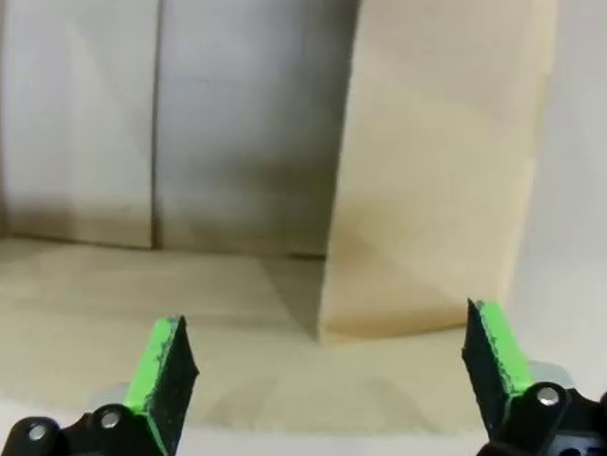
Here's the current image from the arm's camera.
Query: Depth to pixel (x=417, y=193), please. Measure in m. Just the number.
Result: 0.244
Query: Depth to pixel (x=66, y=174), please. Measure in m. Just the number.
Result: 0.345
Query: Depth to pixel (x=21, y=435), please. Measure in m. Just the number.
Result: 0.091
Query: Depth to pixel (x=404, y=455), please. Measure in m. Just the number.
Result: 0.436
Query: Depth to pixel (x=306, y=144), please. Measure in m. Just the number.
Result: 0.351
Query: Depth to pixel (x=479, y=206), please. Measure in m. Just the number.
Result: 0.256
